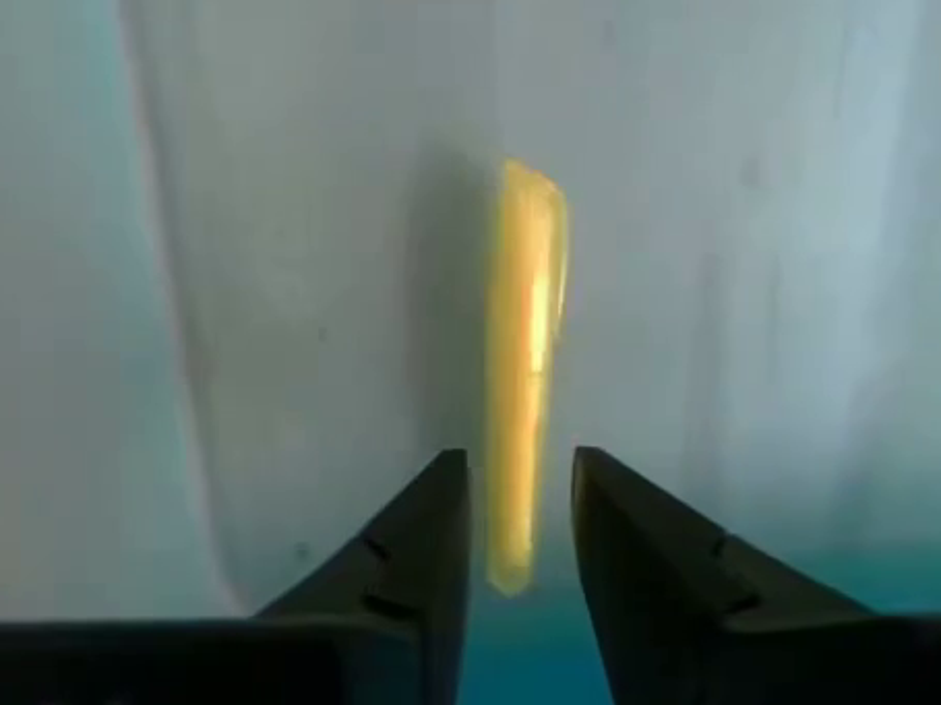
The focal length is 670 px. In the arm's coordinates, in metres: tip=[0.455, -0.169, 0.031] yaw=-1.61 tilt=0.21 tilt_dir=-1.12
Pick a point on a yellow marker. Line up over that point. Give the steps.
Yellow marker: at (524, 360)
Where the gripper would land: (491, 415)
Gap right in the image ~ 0.006 m
Gap up in the image ~ 0.011 m
Image right, in the arm's axes = (cos(yaw), sin(yaw)) = (cos(-1.61), sin(-1.61)) = (-0.039, -0.999)
Image up, in the arm's axes = (-sin(yaw), cos(yaw)) = (0.999, -0.039)
Move = gap right * image right + gap up * image up = 0.006 * (-0.039, -0.999) + 0.011 * (0.999, -0.039) = (0.011, -0.006) m
Goal = tip + move = (0.455, -0.169) + (0.011, -0.006) = (0.466, -0.175) m
Length of the move = sqrt(0.011**2 + (-0.006)**2) = 0.013 m
Already lined up (within 0.02 m)? 0.013 < 0.02, so yes
